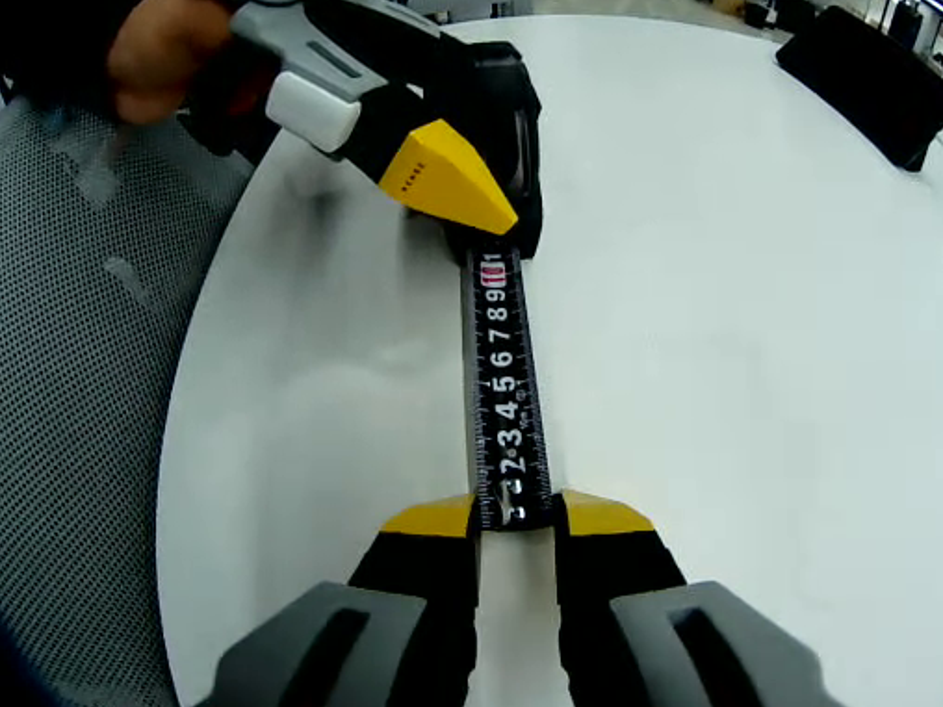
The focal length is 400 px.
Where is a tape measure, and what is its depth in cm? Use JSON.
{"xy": [513, 485], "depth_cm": 11.5}
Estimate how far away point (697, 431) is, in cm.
13.2
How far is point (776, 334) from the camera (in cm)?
15.0
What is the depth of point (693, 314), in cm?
15.9
